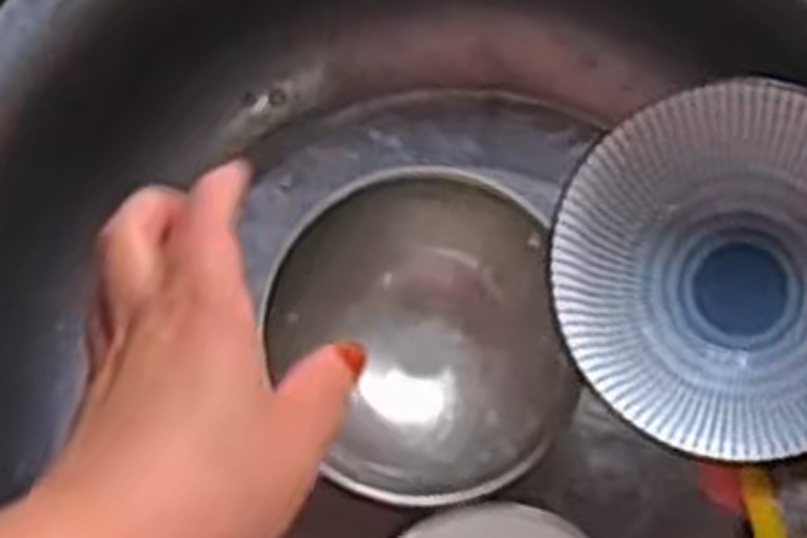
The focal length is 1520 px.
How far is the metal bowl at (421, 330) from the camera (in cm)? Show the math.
Opposite edges: (419, 168), (419, 509)
Physical span: about 12.3 cm
Span in pixels = 509 - 168 = 341 px
Depth = focal length * physical span / span in pixels = 1520 * 12.3 / 341 = 54.8 cm
